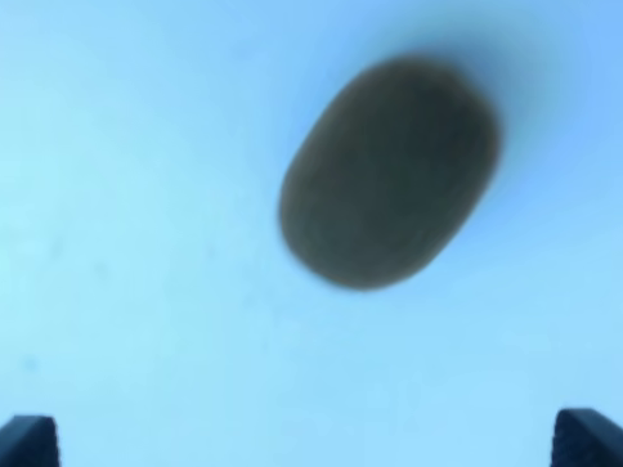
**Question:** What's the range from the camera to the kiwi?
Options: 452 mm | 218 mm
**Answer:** 218 mm

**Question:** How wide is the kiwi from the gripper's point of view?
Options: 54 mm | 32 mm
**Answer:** 54 mm

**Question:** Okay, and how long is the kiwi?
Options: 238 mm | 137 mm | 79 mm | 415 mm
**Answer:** 79 mm

